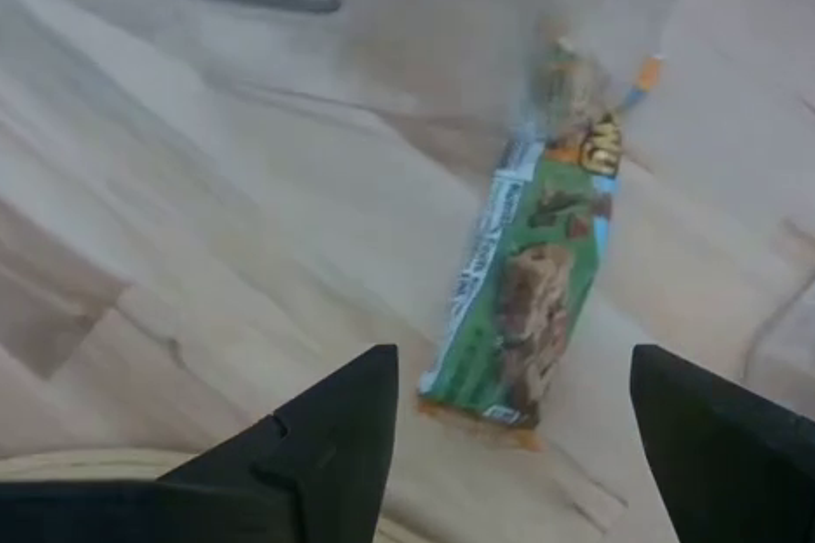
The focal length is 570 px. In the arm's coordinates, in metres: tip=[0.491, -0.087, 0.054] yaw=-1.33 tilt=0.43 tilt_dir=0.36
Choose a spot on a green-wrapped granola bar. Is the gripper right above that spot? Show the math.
Green-wrapped granola bar: pixel (533, 284)
Going straight down, the gripper lands at: (512, 350)
Error right in the image ≈ 0.006 m
Error up in the image ≈ 0.018 m
Image right, in the arm's axes = (cos(yaw), sin(yaw)) = (cos(-1.33), sin(-1.33)) = (0.238, -0.971)
Image up, in the arm's axes = (-sin(yaw), cos(yaw)) = (0.971, 0.238)
Move = error right · image right + error up · image up = 0.006 · (0.238, -0.971) + 0.018 · (0.971, 0.238) = (0.019, -0.002) m
New position = tip + move = (0.491, -0.087) + (0.019, -0.002) = (0.510, -0.089) m
Distance to move = √(0.019² + (-0.002)²) = 0.019 m
Lined up (within 0.02 m)? 0.019 < 0.02, so yes
